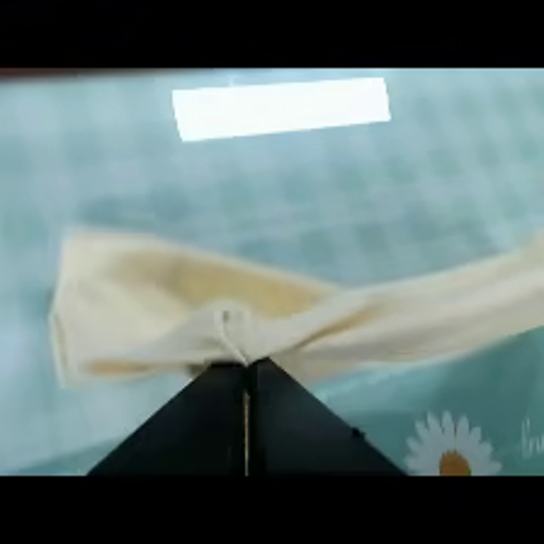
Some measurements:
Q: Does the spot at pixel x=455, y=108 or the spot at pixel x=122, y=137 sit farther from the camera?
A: the spot at pixel x=455, y=108
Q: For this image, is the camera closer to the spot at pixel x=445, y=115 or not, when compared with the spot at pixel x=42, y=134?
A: no
